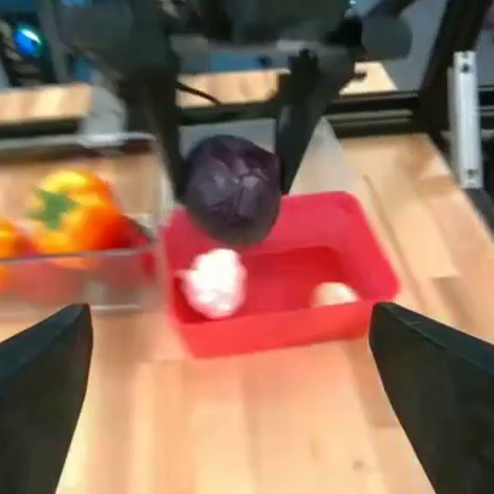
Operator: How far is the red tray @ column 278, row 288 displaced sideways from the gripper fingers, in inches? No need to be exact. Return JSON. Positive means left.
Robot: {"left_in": -3}
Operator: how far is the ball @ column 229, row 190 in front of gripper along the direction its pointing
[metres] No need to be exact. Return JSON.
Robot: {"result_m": 0.14}
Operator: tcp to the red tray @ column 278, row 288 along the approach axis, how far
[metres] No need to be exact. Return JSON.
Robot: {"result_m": 0.31}
